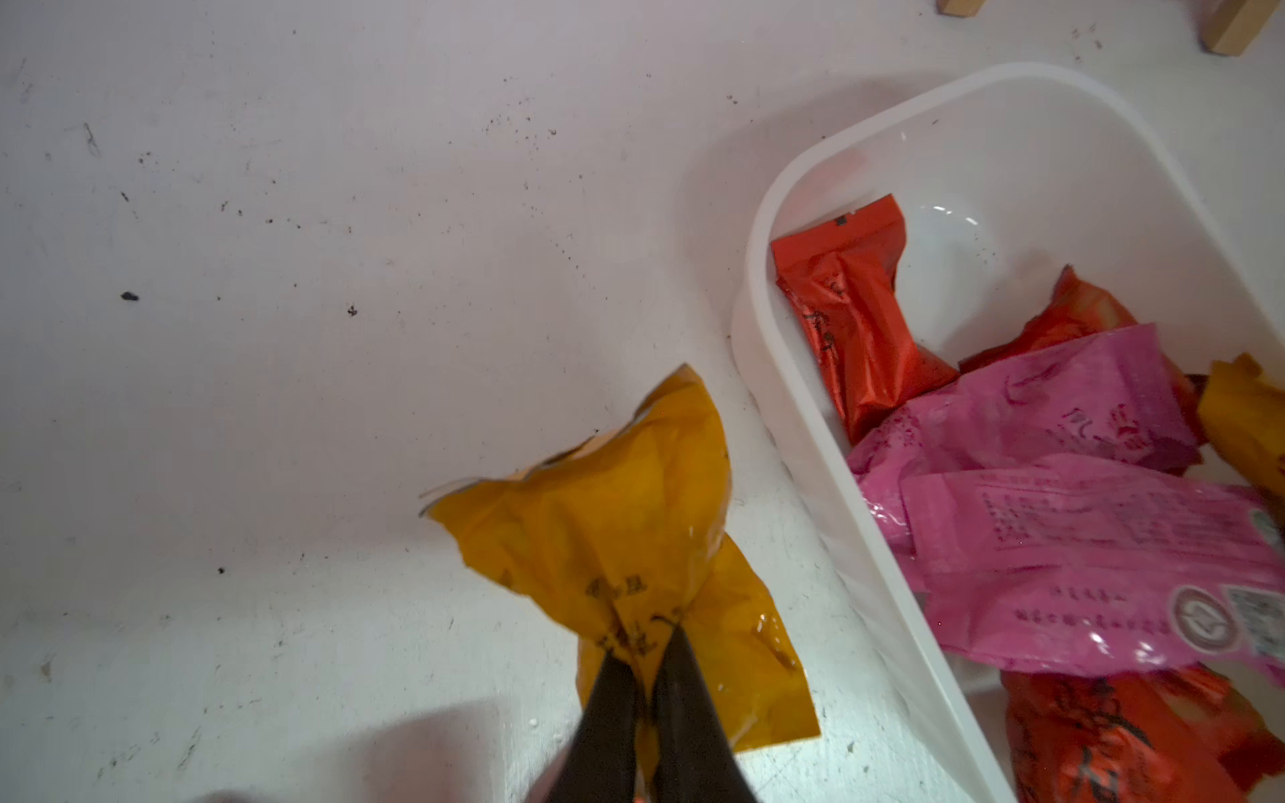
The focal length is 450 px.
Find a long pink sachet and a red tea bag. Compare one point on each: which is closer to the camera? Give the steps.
Long pink sachet: pixel (1099, 567), depth: about 12.9 cm
Red tea bag: pixel (836, 263), depth: about 17.6 cm
Compare the depths: 12.9 < 17.6
Closer to the camera: long pink sachet
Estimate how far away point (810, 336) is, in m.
0.20
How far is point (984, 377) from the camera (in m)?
0.18
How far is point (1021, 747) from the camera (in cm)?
13.7
